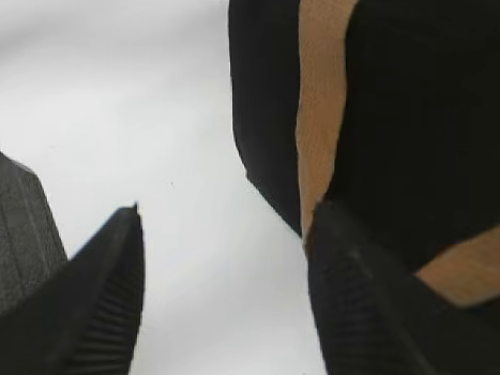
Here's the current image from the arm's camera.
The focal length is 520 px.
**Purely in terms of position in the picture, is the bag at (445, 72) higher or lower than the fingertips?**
higher

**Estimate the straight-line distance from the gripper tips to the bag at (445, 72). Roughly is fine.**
about 0.14 m

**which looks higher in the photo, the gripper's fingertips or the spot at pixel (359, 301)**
the gripper's fingertips

